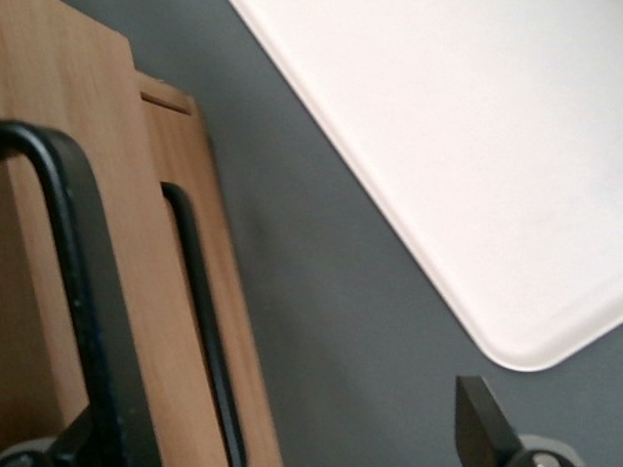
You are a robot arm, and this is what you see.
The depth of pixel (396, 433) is 0.39m.
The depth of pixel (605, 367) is 0.35m.
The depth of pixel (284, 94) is 0.39m.
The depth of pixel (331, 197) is 0.39m.
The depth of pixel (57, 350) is 0.16m.
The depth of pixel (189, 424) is 0.23m.
